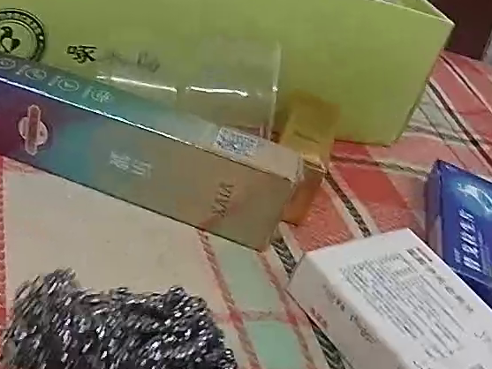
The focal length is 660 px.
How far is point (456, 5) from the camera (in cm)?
56.8
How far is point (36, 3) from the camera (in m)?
0.278
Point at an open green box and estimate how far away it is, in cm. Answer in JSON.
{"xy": [171, 26], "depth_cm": 29.7}
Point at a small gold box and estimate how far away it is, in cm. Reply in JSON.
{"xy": [308, 150], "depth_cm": 27.6}
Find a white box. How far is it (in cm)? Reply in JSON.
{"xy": [427, 335], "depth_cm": 21.8}
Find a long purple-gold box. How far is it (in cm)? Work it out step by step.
Position in the image: (118, 150)
Edge pixels: (104, 194), (138, 100)
Apparent size = sqrt((138 - 104)^2 + (194 - 100)^2) = 100 px
True size ≈ 4.2 cm
Distance = focal length * true size / apparent size = 660 * 4.2 / 100 = 27.7 cm
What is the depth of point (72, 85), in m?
0.260
